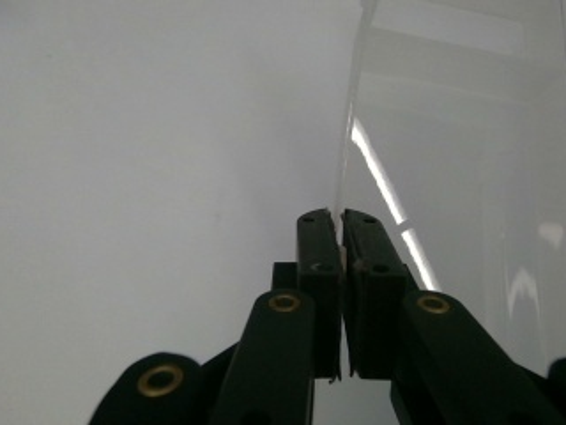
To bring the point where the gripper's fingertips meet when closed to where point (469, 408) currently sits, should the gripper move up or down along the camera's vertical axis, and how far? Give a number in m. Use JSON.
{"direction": "down", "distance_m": 0.018}

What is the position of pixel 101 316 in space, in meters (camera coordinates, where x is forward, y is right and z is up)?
(0.155, -0.072, -0.041)

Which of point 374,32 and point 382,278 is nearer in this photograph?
point 382,278

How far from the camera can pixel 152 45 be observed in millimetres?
215

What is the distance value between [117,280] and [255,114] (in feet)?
0.333

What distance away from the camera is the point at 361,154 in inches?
7.53

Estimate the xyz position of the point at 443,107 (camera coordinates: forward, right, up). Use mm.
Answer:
(204, 87, 57)

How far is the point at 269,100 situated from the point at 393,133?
0.218ft

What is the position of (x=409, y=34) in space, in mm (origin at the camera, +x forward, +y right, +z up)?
(220, 74, 104)

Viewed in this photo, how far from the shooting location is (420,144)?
19.5cm

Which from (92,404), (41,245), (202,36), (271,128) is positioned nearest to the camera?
(92,404)

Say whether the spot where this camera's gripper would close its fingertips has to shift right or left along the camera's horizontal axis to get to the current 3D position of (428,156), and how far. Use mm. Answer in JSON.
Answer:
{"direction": "right", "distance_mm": 61}

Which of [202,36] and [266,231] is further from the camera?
[202,36]

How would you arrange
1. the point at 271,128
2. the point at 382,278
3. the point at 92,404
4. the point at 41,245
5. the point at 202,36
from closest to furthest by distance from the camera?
the point at 382,278 < the point at 92,404 < the point at 41,245 < the point at 271,128 < the point at 202,36

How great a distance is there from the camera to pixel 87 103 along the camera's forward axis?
19.8cm

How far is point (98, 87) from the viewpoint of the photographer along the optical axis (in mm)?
202

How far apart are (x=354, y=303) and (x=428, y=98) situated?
0.164 m

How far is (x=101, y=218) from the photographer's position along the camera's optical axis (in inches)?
6.79

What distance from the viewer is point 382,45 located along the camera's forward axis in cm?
21.7

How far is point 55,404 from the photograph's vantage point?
0.467 ft

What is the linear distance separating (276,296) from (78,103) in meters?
0.177

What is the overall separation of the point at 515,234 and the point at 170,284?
0.524ft

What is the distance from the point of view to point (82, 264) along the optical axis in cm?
16.4

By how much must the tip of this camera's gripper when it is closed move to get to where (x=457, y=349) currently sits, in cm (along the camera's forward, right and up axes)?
(-5.4, 1.4, -1.5)

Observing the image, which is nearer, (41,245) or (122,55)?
(41,245)

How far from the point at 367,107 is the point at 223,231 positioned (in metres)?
0.100

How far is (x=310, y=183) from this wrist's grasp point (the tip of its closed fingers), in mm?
72
